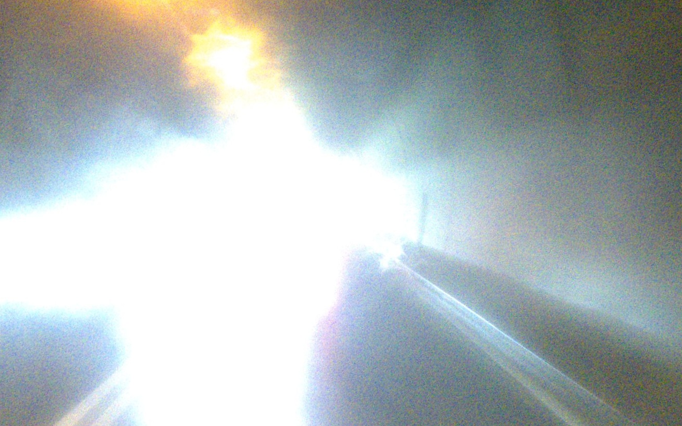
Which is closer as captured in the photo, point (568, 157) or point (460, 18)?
point (568, 157)

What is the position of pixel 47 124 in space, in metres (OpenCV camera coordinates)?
(-7.44, -2.14, 21.06)

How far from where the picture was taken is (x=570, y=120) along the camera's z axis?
38.4 ft

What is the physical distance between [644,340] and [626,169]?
239cm

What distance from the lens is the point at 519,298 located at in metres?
12.3

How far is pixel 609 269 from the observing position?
10.1m

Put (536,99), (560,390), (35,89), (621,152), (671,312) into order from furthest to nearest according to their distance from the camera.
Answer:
(35,89) → (536,99) → (621,152) → (671,312) → (560,390)

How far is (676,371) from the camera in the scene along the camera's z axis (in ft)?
22.9

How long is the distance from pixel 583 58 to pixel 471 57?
5816 mm

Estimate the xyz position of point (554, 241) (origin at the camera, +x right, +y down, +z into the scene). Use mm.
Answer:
(3161, 401, 12387)

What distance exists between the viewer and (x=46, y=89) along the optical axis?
782 inches

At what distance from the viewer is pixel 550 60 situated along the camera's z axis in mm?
12369

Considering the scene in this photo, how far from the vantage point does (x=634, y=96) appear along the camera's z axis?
9.07 meters

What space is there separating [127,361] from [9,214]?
1220 cm

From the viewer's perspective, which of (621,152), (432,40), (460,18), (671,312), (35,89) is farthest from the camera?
(35,89)

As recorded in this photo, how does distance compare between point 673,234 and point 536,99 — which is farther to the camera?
point 536,99

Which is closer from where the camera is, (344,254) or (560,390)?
(560,390)

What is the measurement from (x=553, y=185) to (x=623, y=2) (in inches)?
144

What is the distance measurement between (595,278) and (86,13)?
10.7 metres

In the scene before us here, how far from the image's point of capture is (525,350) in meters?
8.68

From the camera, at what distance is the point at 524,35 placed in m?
13.2

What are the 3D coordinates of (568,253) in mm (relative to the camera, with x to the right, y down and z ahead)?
(3171, 541, 11703)

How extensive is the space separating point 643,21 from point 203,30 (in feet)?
35.9
